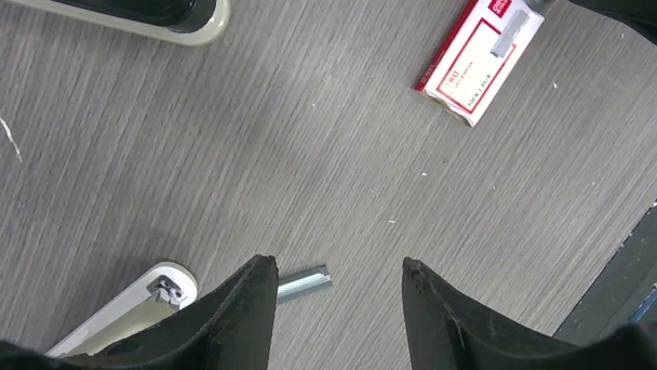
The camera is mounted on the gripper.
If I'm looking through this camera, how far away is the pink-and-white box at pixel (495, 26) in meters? The depth is 0.220 metres.
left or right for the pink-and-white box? From what I can see, right.
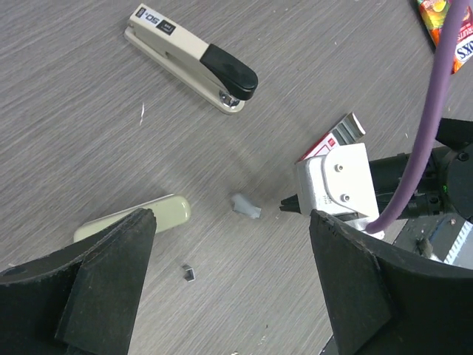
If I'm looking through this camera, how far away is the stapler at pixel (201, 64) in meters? The depth is 0.295 metres.
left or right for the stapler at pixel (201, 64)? From what I can see, left.
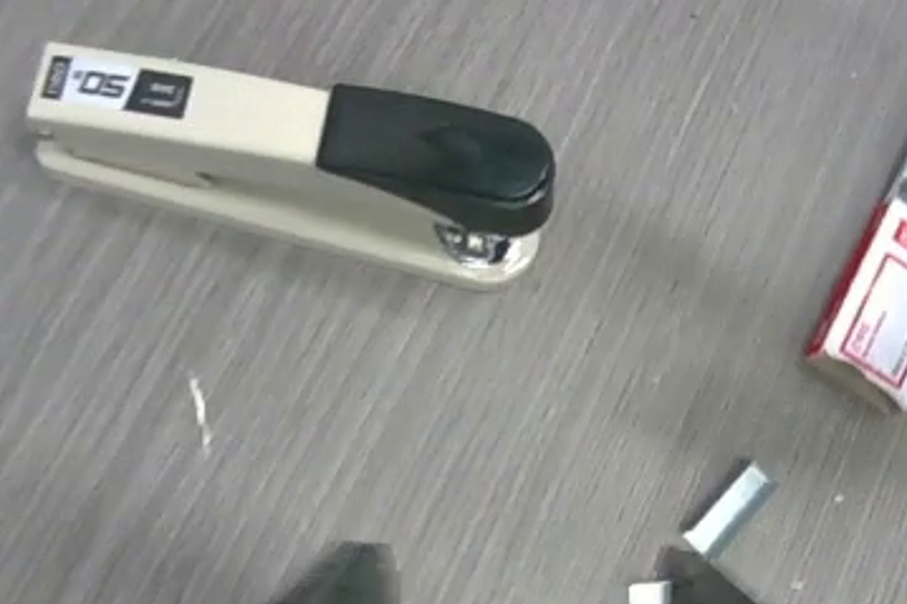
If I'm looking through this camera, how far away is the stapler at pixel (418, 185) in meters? The depth is 0.267 metres.
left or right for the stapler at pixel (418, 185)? From what I can see, left.
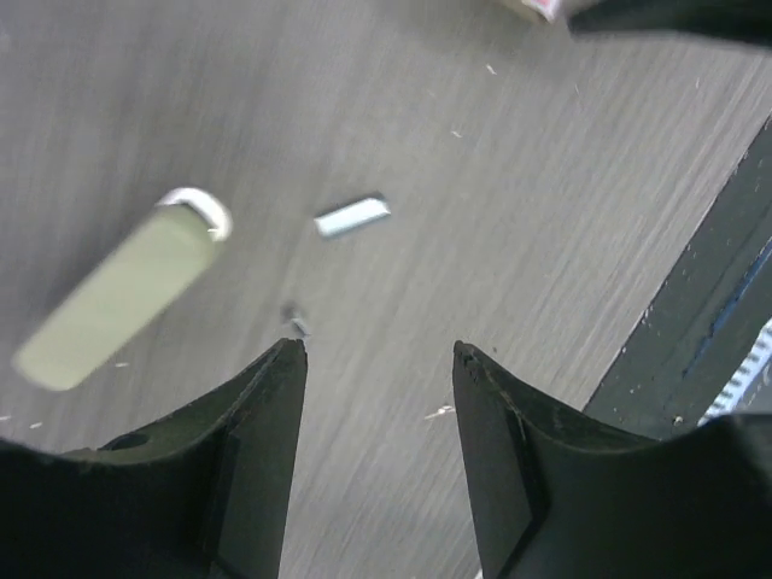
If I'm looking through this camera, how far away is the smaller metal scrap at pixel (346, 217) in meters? The depth is 0.241 metres.
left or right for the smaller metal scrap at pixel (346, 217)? From what I can see, left.
